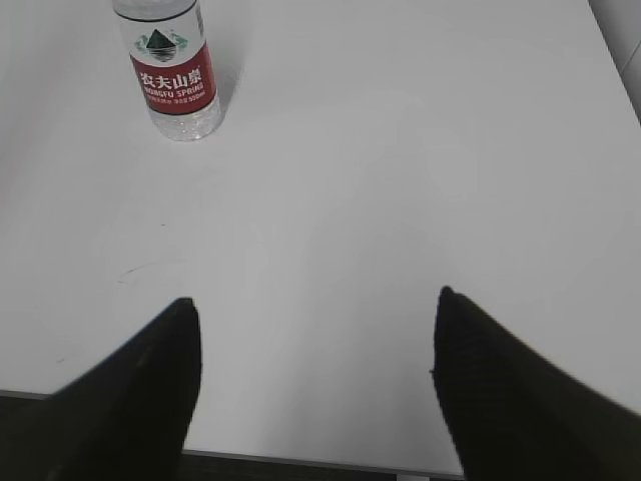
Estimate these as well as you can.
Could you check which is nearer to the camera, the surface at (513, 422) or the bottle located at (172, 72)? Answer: surface at (513, 422)
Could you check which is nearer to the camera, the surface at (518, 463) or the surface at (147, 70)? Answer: surface at (518, 463)
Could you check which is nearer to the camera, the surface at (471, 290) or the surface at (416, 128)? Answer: surface at (471, 290)
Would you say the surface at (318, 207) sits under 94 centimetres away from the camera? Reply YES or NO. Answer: YES
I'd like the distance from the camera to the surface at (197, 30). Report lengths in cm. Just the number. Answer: 38.0
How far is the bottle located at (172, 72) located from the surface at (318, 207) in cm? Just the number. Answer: 15.9
